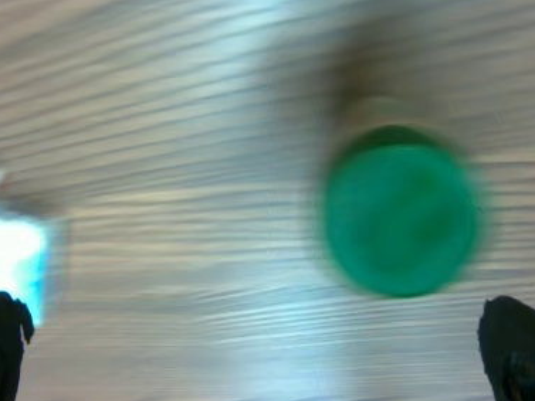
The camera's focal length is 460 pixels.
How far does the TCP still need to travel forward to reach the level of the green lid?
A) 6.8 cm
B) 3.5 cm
A

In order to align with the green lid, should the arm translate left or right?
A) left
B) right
B

